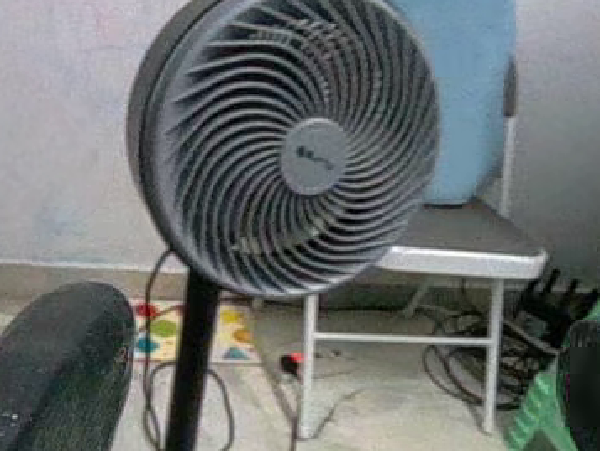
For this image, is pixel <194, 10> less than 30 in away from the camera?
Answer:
yes
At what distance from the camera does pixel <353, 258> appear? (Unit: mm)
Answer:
Depth: 604 mm.
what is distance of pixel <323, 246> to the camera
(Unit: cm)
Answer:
The camera is 59.6 cm from pixel <323, 246>.
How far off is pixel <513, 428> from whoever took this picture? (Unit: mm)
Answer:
1267 mm, roughly.
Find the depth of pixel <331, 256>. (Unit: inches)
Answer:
It's 23.4 in away.
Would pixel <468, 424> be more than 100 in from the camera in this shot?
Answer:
no
